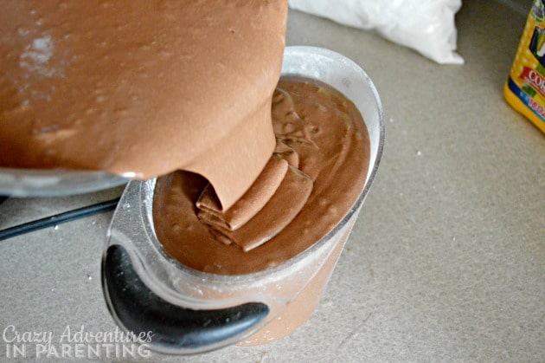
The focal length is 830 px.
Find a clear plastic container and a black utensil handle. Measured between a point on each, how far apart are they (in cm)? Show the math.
Clear plastic container: pixel (229, 291), depth ≈ 41.1 cm
Black utensil handle: pixel (166, 313), depth ≈ 39.1 cm
Gap across the image ≈ 3.0 cm
Depth gap = 41.1 - 39.1 = 2.0 cm
Distance = sqrt(gap across the image^2 + depth gap^2) = sqrt(3.0^2 + 2.0^2) = 3.6 cm
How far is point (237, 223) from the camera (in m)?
0.424
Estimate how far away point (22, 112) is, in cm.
34.7
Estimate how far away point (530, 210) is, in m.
0.553
